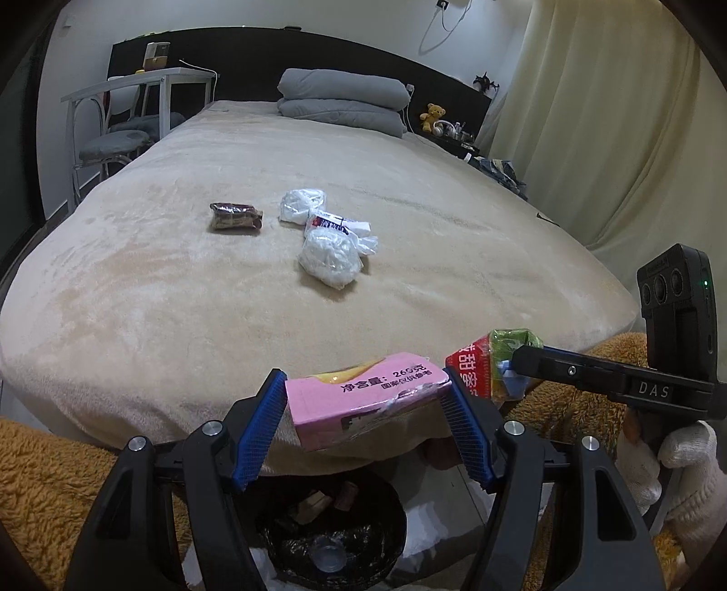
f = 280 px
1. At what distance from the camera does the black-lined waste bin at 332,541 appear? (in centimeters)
Somewhere near 40.7 centimeters.
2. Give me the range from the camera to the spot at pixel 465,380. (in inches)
Approximately 6.3 inches.
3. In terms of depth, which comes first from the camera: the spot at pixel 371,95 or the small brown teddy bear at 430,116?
The spot at pixel 371,95 is closer to the camera.
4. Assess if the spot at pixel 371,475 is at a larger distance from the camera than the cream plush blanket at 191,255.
yes
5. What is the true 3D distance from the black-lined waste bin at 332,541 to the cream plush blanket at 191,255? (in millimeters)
Looks like 558 millimeters.
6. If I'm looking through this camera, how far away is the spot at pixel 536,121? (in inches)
Depth: 54.7 inches.
